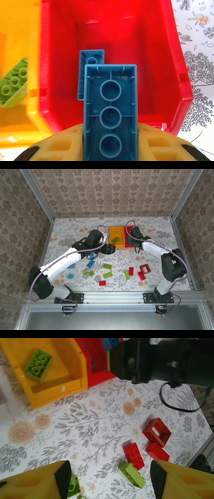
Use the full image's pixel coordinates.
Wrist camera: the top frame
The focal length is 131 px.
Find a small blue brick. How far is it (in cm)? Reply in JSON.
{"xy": [91, 74], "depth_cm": 9.2}
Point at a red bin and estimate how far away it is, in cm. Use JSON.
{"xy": [174, 67], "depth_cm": 10.4}
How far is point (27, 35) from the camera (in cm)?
20.4
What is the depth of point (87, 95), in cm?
8.4
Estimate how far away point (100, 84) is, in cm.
9.2
